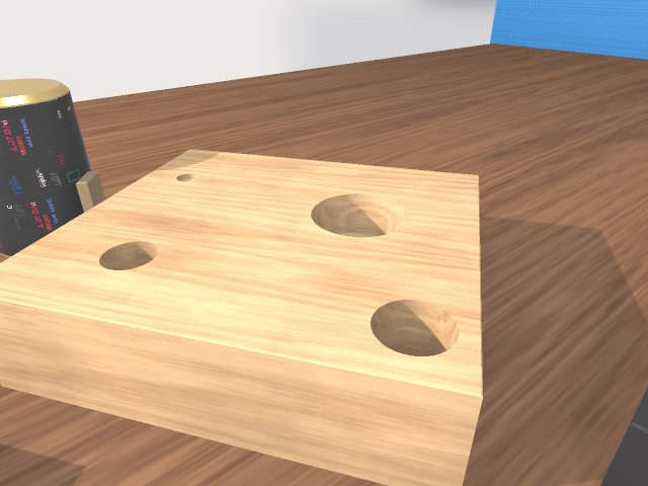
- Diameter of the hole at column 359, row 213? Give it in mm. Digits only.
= 54
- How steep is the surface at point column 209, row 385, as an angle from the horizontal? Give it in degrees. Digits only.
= 90
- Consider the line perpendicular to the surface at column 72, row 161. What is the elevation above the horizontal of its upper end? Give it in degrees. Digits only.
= 0
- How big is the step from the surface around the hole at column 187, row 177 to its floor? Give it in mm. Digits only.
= 4
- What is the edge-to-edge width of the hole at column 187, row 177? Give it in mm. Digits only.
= 14
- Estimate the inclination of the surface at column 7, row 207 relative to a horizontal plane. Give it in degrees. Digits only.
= 90
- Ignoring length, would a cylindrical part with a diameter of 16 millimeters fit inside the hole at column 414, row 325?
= Yes
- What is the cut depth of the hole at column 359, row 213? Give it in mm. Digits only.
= 26
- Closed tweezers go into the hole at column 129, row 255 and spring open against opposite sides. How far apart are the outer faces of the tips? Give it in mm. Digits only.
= 26
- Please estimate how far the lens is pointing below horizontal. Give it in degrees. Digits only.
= 30
